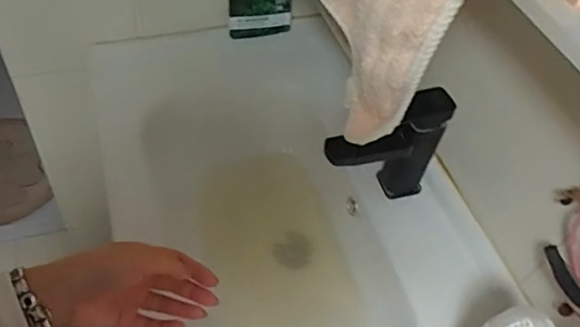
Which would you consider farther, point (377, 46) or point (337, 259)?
point (337, 259)

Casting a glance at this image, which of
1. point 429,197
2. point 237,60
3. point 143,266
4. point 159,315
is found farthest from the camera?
point 237,60

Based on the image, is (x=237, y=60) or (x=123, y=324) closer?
(x=123, y=324)

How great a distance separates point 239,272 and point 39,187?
35.17 inches

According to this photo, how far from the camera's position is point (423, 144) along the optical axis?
0.711 m

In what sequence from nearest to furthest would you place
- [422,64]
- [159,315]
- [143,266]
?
[422,64] → [143,266] → [159,315]

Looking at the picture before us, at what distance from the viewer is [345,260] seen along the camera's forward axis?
2.691ft

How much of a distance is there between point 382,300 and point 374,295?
0.56 inches

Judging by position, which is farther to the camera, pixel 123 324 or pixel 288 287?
pixel 288 287

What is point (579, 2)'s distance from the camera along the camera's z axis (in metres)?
0.440

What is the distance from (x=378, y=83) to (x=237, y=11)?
21.89 inches

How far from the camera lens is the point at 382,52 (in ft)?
1.343

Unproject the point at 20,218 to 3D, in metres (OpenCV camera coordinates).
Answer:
(-0.741, 0.150, 1.438)

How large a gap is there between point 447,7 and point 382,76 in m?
0.087

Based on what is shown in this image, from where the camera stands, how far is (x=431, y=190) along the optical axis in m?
0.782

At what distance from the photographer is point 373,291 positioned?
78.9cm

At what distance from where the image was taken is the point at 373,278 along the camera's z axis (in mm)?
798

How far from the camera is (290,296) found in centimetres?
81.6

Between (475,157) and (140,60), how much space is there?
0.555m

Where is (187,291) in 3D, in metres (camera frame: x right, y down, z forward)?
(-0.091, 0.113, 0.476)

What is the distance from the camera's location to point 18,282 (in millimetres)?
383

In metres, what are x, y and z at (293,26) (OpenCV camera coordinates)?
(0.006, -0.247, 0.968)

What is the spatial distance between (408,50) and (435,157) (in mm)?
395
